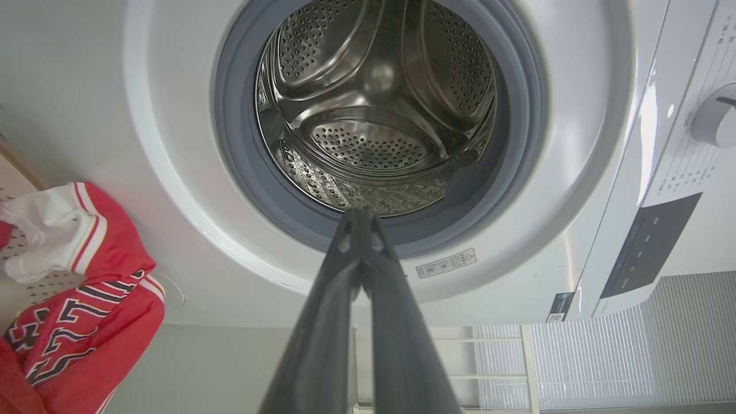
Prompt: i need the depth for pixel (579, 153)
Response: 288 mm

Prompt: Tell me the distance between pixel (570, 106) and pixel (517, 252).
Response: 184 mm

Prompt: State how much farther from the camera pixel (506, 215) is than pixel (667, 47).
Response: 122 mm

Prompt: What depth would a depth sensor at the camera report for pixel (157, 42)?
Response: 271 mm

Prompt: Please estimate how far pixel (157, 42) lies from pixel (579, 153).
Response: 438 mm

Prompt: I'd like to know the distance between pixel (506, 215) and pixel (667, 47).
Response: 208 mm

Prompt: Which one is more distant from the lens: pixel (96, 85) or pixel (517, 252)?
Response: Pixel (517, 252)

